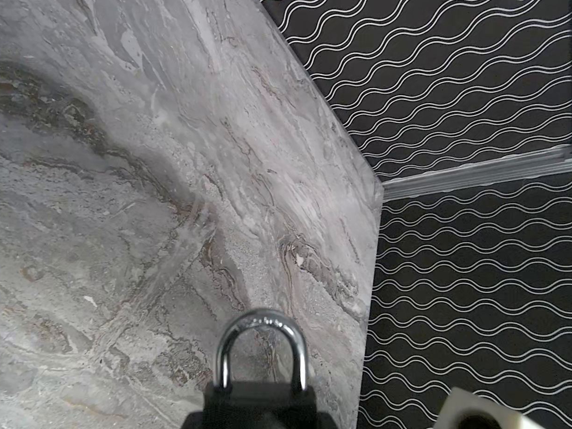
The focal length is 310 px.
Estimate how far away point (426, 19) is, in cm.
49.1
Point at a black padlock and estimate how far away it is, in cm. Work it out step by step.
Location: (258, 416)
Opposite edges: (204, 407), (316, 407)
Size in pixels = 316 − 204 = 112 px
Actual size ≈ 3.0 cm
Depth = focal length × actual size / size in pixels = 310 × 3.0 / 112 = 8.3 cm
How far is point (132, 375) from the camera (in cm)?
31.2
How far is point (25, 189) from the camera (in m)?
0.255
